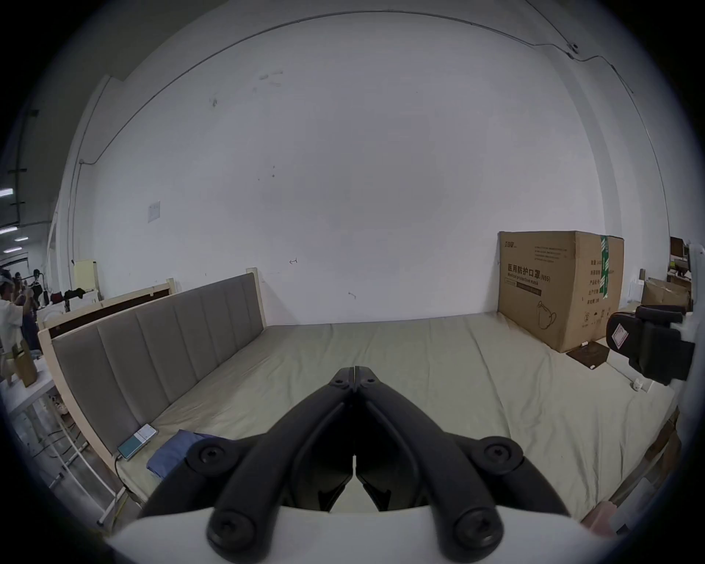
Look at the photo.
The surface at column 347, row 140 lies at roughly 103.7 cm from the camera.
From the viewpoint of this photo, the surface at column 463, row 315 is 113.0 cm away.
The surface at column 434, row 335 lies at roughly 93.8 cm from the camera.
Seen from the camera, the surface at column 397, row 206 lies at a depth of 109.0 cm.
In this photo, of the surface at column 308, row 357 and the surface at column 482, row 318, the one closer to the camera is the surface at column 308, row 357.
